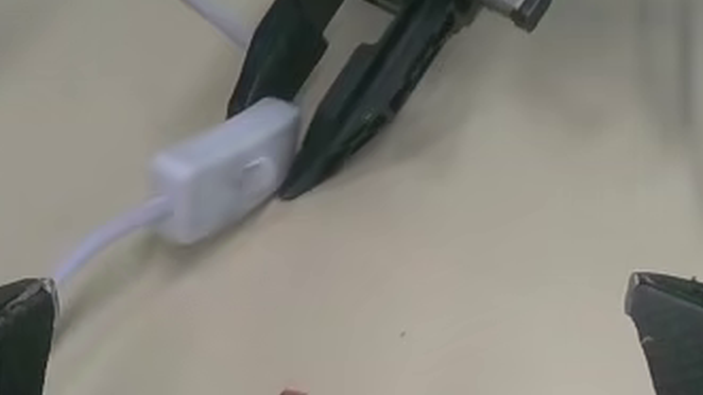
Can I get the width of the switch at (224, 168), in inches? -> 1.1 in wide.
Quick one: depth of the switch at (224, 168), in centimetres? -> Its depth is about 23.3 cm.
